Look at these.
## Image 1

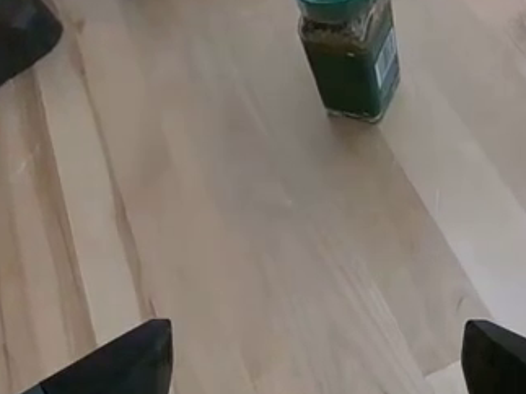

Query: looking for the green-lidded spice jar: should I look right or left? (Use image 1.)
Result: right
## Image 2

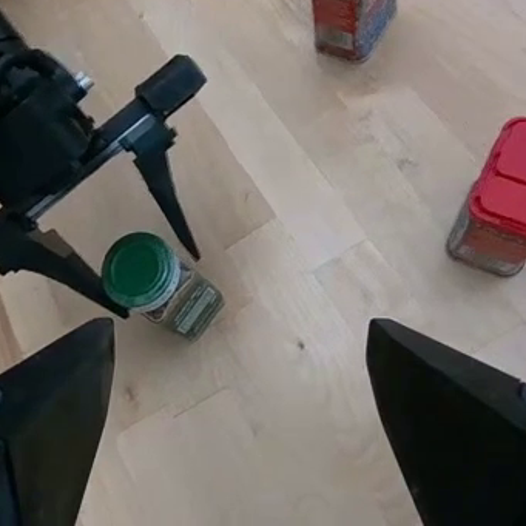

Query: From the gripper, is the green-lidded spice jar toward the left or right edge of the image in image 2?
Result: left
